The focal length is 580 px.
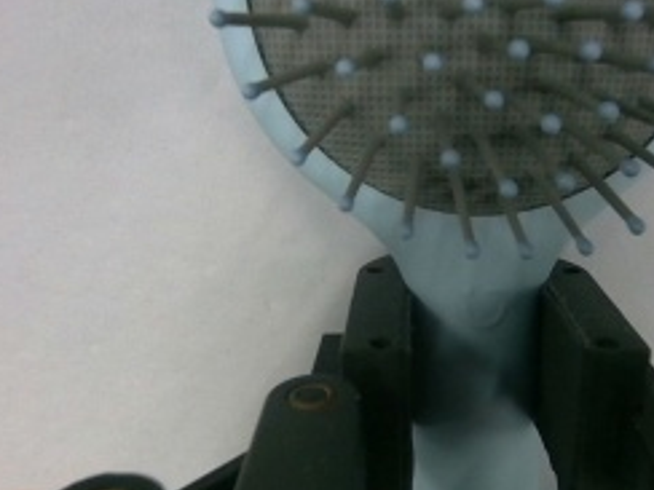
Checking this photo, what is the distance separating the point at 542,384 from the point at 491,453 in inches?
0.59

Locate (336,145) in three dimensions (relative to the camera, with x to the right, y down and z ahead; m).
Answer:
(0.002, -0.013, 0.077)

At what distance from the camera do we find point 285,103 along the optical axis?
76 mm

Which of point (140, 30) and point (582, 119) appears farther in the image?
point (140, 30)

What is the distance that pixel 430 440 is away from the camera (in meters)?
0.091

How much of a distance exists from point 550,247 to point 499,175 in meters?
0.015

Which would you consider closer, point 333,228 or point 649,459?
point 649,459

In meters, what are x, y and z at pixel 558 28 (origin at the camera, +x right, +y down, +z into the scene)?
(0.027, -0.026, 0.066)

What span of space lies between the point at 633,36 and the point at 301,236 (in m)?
0.066

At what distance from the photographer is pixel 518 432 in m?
0.089

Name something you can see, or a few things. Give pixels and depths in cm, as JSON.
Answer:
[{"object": "pale blue hairbrush", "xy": [483, 103], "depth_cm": 6.9}]

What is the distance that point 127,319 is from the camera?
121 millimetres

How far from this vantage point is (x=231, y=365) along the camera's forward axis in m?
0.120

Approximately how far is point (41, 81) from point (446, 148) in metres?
0.075

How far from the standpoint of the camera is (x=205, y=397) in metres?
0.123

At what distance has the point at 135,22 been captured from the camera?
105mm

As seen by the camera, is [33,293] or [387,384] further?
[33,293]

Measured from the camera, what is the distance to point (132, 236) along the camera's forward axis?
116mm
